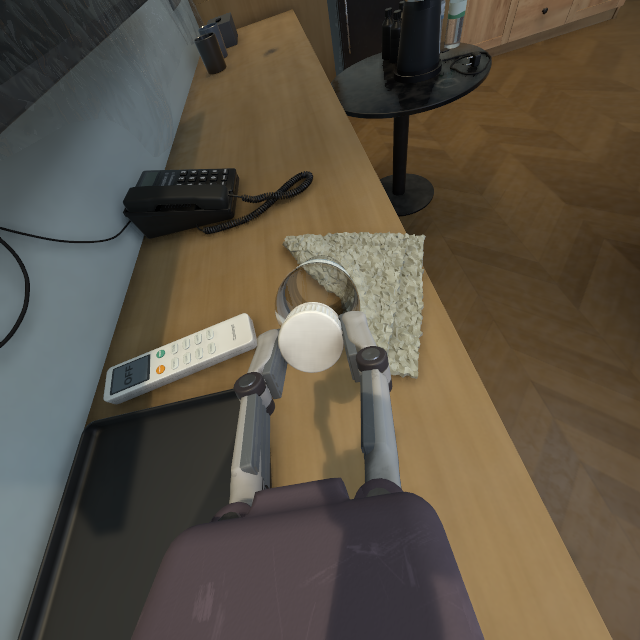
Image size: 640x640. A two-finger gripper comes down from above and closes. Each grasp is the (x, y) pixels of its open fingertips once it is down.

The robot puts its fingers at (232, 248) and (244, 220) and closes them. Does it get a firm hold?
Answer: No

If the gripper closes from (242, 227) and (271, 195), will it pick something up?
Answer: Yes

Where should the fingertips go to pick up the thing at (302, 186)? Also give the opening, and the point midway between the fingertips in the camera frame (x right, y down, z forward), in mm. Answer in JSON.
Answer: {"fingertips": [[278, 185], [280, 206]], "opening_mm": 64, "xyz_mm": [-71, -218, 477]}

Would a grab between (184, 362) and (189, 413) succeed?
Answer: No

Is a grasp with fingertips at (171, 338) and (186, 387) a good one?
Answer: Yes

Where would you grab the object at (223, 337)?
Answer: [[182, 336], [184, 384]]

